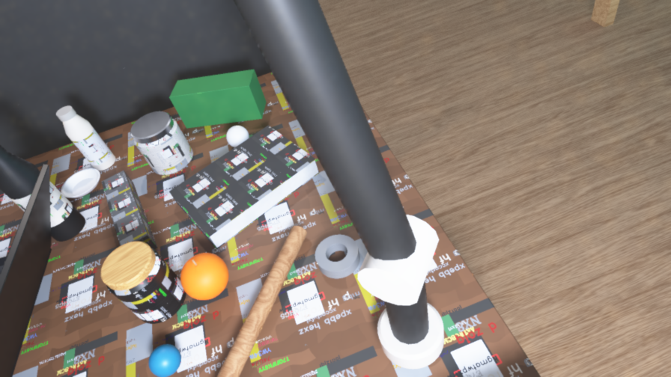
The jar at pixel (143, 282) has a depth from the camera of 0.587 meters.
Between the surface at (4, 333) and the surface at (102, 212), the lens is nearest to the surface at (4, 333).
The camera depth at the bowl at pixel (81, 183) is 0.898 meters.
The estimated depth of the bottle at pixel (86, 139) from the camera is 0.867 meters.
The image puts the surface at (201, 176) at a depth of 0.797 meters.
